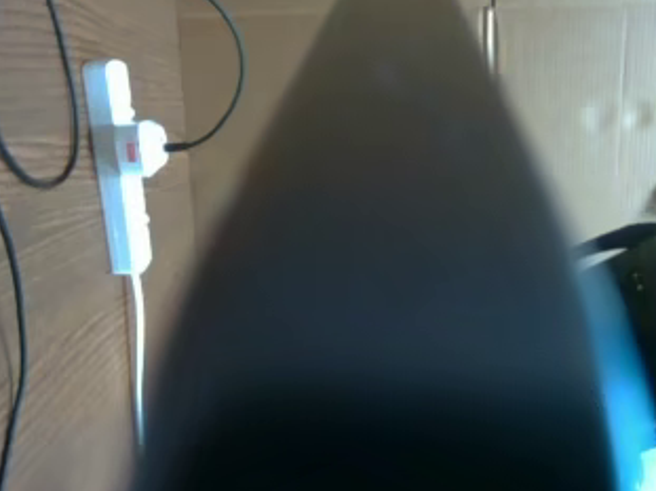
Ranking the spot at (534, 85) and the spot at (621, 319) by distance from the camera, which comes out farther? Answer: The spot at (534, 85).
Tell me how far into the scene the spot at (110, 87) sits, measured from the camera. Give it in cm. Round it. Answer: Roughly 66 centimeters.
what is distance of the spot at (557, 123) to the camera
Give it in cm. Round it. Answer: Roughly 101 centimeters.
Depth to the spot at (161, 239), please. Give it in cm. Round it. Answer: Roughly 87 centimeters.
